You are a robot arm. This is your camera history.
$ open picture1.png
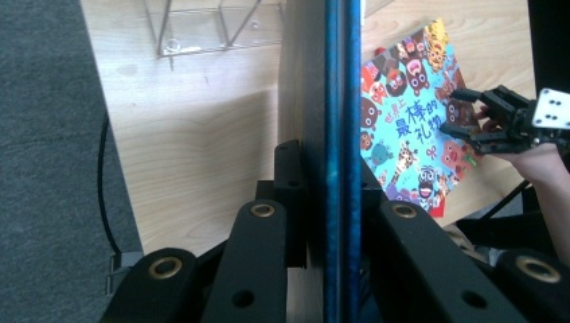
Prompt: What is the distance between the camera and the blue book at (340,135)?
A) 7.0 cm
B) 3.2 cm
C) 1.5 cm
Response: A)

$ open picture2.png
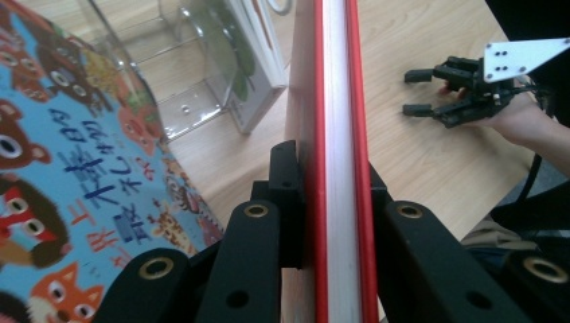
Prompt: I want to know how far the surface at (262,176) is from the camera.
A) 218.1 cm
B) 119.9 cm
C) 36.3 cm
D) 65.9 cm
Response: C)

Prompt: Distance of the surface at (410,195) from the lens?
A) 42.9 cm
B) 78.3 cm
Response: A)

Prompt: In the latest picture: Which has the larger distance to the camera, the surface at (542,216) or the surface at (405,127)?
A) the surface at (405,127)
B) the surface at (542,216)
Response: B)

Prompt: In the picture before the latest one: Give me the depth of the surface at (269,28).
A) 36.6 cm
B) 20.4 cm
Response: A)

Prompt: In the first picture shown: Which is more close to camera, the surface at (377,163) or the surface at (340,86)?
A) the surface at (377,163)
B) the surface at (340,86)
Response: B)

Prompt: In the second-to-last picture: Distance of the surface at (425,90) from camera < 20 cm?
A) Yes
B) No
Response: B)

